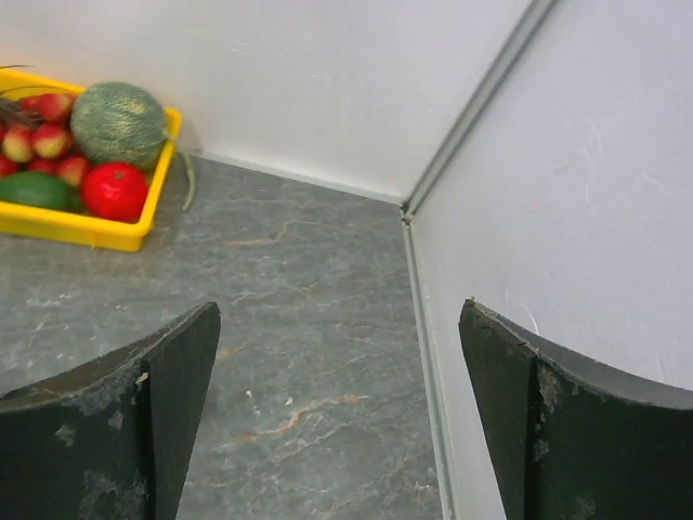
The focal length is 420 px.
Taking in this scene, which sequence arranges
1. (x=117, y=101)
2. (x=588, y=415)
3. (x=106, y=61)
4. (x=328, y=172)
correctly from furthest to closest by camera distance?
(x=328, y=172)
(x=106, y=61)
(x=117, y=101)
(x=588, y=415)

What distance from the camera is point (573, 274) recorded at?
16.58 inches

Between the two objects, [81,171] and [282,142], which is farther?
[282,142]

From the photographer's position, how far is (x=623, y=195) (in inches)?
15.12

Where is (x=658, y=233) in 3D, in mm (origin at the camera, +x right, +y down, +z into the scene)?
(259, -22, 346)

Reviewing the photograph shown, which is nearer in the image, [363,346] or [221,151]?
[363,346]

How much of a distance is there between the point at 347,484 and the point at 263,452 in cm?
9.9

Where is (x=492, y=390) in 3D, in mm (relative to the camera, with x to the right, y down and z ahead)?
(42, 37, 120)

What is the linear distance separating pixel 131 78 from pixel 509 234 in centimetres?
57.8

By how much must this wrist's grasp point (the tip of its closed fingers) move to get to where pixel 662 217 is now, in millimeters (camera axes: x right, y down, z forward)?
(264, -54, 196)

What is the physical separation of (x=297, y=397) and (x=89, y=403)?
45.4 centimetres

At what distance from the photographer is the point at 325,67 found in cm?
61.2

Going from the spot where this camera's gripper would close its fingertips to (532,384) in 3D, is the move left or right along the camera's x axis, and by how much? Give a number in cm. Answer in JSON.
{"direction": "right", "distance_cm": 4.4}

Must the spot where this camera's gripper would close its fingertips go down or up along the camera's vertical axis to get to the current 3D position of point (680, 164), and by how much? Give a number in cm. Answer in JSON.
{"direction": "up", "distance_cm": 9.6}

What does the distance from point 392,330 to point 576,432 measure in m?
0.536

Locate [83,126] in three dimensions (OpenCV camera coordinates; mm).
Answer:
(-324, -167, 521)

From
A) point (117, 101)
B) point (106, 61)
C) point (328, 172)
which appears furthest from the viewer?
point (328, 172)

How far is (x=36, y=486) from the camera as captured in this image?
0.062 meters

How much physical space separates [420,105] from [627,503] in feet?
2.174

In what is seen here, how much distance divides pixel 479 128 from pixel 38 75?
0.653 meters

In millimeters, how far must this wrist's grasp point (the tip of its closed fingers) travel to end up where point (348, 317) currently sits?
450

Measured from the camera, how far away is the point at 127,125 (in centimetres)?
52.7

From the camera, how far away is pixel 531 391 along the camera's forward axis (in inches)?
3.74

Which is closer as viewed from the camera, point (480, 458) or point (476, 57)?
point (480, 458)

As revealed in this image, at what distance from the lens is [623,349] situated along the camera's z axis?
1.172 feet

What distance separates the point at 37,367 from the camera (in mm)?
432

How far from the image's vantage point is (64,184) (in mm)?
506
